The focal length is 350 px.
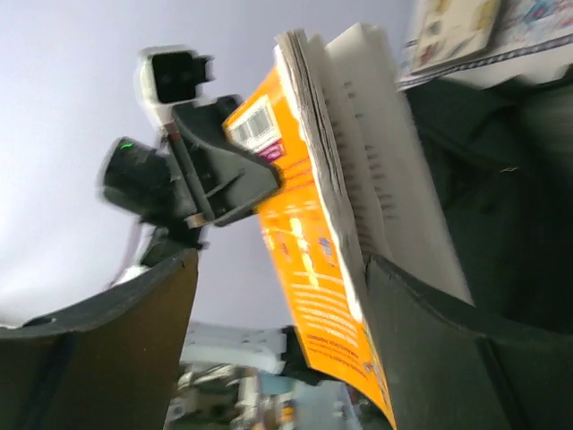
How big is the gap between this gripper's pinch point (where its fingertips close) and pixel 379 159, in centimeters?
6.3

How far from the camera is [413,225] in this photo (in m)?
0.162

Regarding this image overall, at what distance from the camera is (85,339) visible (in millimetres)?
66

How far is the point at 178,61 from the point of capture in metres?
0.290

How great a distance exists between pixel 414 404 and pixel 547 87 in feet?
1.159

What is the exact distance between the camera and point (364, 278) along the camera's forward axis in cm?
14.3

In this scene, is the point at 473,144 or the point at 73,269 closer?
the point at 473,144

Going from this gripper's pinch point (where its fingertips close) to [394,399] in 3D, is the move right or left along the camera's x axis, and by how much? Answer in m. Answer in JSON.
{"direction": "right", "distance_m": 0.036}

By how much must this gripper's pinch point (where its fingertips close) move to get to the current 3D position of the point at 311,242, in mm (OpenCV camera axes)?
(17, -2, 58)

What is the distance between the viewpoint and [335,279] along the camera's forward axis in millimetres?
201

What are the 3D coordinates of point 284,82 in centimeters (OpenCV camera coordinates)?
(-0.1, -5.4, 14.4)

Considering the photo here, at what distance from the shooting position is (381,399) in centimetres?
19.4

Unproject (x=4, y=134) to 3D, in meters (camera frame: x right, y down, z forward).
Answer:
(-0.593, -0.167, 0.726)

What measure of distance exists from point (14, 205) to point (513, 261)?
0.925 metres

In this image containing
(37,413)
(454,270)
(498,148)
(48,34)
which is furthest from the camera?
(48,34)

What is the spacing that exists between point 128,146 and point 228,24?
1.670 ft

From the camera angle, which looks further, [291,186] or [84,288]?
[84,288]

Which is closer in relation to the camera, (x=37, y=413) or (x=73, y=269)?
(x=37, y=413)

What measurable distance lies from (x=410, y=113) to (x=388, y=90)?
0.324 meters

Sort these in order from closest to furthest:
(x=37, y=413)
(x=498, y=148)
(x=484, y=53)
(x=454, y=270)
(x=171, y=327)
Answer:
(x=37, y=413)
(x=171, y=327)
(x=454, y=270)
(x=498, y=148)
(x=484, y=53)

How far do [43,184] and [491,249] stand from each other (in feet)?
2.808

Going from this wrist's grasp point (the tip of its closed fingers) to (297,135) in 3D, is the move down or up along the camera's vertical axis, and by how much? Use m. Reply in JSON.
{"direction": "up", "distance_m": 0.059}

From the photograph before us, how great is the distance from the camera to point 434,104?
41.2cm

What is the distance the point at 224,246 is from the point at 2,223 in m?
0.492

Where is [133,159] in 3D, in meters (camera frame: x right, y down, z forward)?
(-0.145, -0.053, 0.329)

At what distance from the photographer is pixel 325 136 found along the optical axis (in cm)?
13.7

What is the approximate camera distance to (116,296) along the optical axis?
9.2 cm
